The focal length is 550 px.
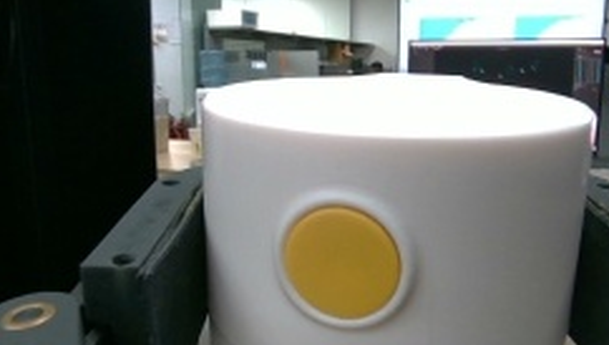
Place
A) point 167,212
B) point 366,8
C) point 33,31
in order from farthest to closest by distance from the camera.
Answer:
point 366,8 > point 33,31 > point 167,212

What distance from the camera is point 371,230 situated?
0.064 meters

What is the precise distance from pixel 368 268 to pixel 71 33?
4.116 ft

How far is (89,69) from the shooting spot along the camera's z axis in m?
1.188

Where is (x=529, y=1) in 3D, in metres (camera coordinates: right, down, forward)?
(1.675, -1.271, 3.968)

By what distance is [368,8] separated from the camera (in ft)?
19.109

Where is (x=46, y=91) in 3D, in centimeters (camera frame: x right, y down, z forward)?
(-55.2, -17.4, 119.7)

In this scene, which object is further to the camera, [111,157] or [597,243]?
[111,157]

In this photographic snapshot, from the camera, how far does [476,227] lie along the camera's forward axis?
64 mm

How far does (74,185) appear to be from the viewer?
4.058 ft

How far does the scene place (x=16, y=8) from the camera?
44.23 inches

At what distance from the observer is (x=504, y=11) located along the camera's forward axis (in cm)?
403.8

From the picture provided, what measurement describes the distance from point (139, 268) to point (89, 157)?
48.94 inches

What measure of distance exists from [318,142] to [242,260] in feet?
0.069

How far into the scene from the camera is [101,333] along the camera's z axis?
7.1 cm

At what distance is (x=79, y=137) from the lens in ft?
3.999

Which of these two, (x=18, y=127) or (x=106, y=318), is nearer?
(x=106, y=318)

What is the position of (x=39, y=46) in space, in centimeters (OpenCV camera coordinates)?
(-55.9, -26.6, 117.5)

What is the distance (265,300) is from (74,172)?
126.4 centimetres

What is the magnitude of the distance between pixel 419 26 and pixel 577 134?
4458 mm

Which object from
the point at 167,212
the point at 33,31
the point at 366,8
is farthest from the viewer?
the point at 366,8

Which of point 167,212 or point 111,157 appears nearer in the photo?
point 167,212
